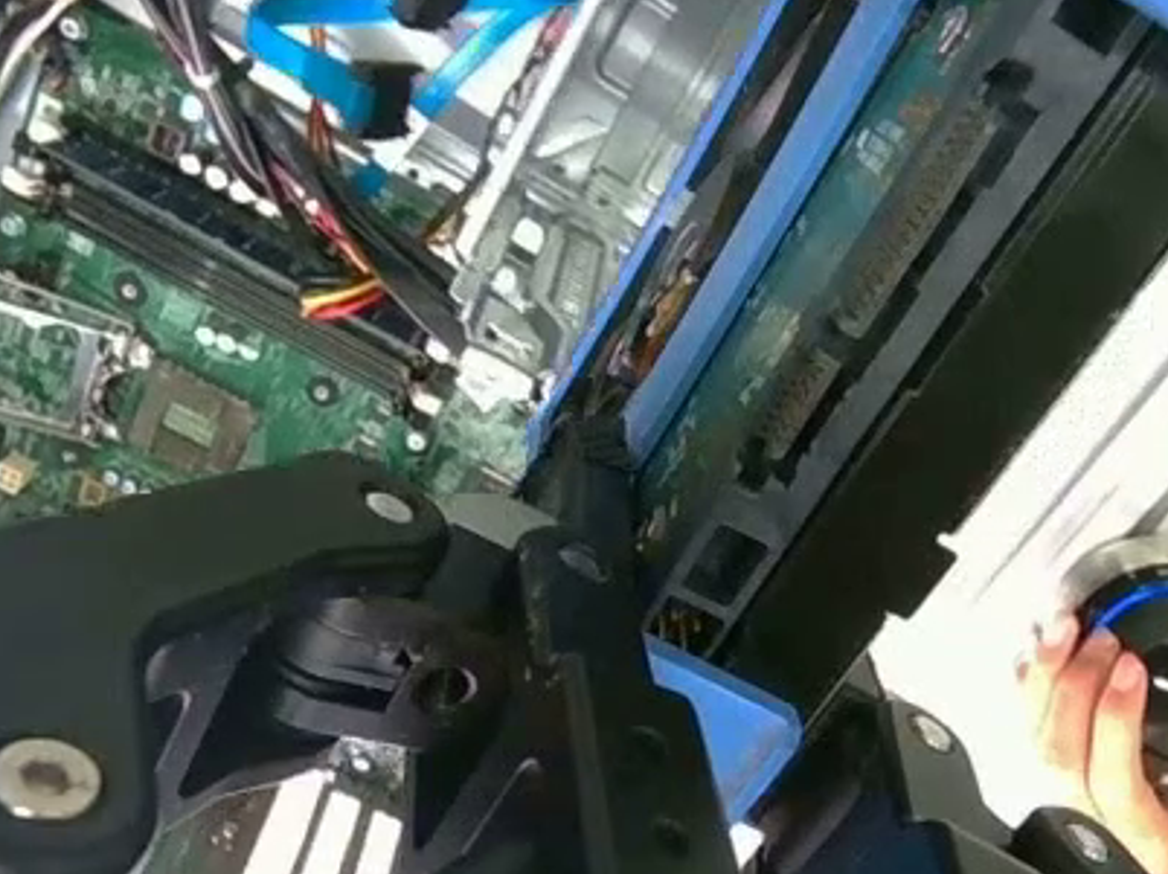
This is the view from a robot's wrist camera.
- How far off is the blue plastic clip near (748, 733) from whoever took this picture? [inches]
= 4.8
